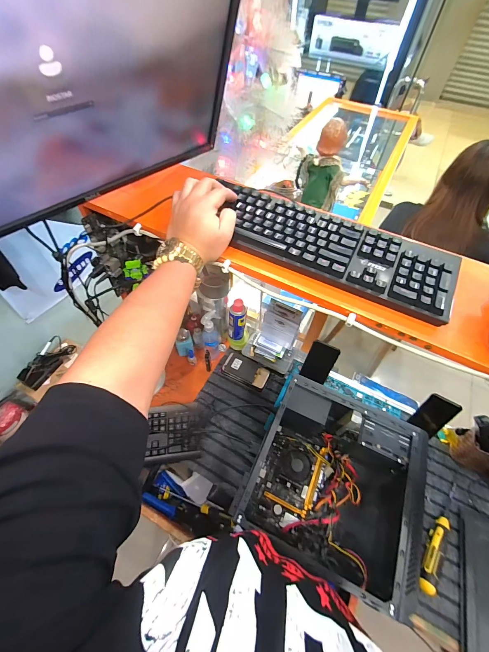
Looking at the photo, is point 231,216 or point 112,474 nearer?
point 112,474

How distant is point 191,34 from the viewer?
371 millimetres

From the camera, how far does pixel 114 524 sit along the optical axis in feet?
0.71

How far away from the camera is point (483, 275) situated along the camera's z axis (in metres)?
0.41

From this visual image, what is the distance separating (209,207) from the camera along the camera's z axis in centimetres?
41.6

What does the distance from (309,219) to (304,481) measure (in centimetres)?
59.7

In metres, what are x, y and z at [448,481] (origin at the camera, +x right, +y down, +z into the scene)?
(0.534, 0.407, 0.722)

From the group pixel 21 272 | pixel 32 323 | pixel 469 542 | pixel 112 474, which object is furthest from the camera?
pixel 32 323

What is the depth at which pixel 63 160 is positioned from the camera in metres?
0.40

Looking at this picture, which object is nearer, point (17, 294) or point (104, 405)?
point (104, 405)

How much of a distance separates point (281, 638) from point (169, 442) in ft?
1.85

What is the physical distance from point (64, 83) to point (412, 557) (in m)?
0.91

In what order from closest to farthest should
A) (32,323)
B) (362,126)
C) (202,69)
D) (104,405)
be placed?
(104,405)
(202,69)
(32,323)
(362,126)

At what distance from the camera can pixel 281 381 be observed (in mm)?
875

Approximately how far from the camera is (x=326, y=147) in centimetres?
52.8

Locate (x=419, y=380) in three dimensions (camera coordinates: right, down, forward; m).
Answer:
(1.119, 0.350, 1.766)

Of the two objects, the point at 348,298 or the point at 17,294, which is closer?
the point at 348,298

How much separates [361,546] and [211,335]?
2.117 ft

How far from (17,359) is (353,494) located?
139.9cm

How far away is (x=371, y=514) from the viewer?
0.67 metres

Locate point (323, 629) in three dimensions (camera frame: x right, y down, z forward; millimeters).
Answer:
(85, 327, 297)

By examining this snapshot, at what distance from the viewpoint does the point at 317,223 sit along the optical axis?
0.45 meters

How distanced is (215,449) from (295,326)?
1.318 feet
